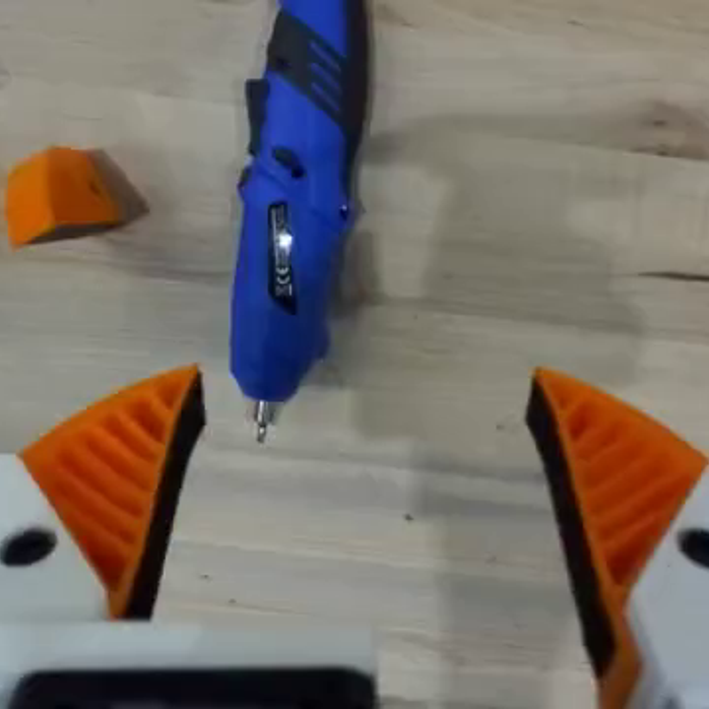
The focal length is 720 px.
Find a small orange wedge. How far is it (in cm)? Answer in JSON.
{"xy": [64, 197], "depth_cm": 30.0}
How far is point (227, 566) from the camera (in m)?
0.41
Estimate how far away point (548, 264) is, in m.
0.37
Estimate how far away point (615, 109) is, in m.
0.36
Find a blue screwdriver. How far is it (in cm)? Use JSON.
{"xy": [296, 217], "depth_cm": 32.7}
